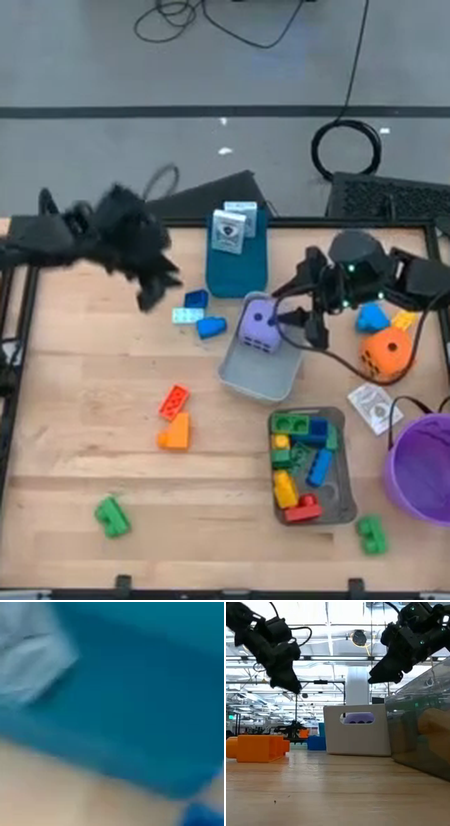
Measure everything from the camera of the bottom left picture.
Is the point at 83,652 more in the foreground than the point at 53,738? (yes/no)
no
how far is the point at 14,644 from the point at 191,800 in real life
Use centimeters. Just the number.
12.6
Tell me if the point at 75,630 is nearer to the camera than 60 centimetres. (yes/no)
yes
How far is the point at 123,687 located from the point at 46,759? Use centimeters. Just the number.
6.5
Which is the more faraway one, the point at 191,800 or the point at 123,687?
point at 123,687
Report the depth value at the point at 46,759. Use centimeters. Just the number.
27.4
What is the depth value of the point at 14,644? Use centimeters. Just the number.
26.2
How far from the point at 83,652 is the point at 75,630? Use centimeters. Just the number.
1.8
